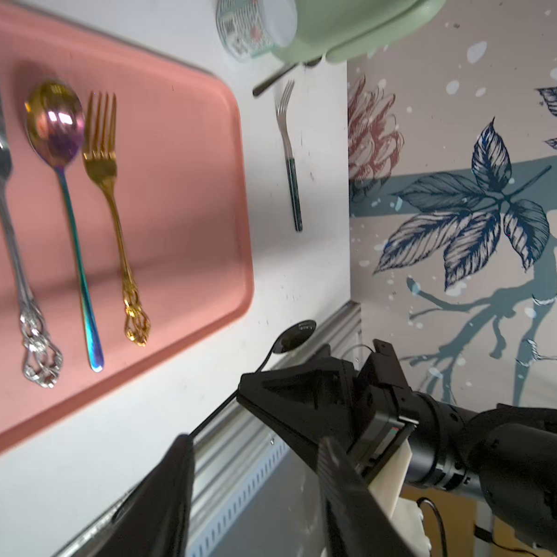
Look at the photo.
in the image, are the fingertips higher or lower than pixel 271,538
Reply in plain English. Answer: In the image, the fingertips appear higher than pixel 271,538.
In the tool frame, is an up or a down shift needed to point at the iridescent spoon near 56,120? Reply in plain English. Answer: To aim directly at the iridescent spoon near 56,120, the end effector must shift, in its own frame, up.
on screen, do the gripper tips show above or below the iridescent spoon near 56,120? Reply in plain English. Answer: The gripper tips appear below the iridescent spoon near 56,120 in the picture.
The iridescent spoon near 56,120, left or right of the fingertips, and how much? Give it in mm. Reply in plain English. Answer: The side offset from the fingertips to the iridescent spoon near 56,120 works out to 140 mm left.
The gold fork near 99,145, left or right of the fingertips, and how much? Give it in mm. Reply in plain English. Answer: The side offset from the fingertips to the gold fork near 99,145 works out to 132 mm left.
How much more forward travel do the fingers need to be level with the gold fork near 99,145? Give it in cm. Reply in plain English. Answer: The fingertips would draw level with the gold fork near 99,145 after a forward move of 21.1 cm.
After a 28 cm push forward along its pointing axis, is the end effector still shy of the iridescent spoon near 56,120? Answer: no
